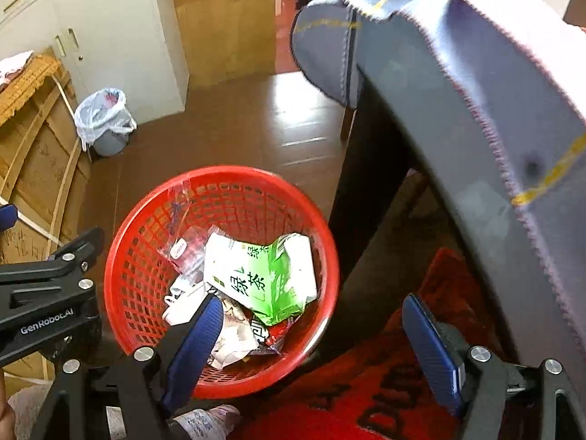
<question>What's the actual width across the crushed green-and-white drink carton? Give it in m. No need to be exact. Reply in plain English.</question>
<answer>About 0.09 m, judging by the image.</answer>
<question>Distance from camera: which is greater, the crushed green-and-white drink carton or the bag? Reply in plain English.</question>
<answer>The bag, I'd say.</answer>
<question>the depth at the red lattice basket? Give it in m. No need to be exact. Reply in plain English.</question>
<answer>0.30 m or so.</answer>
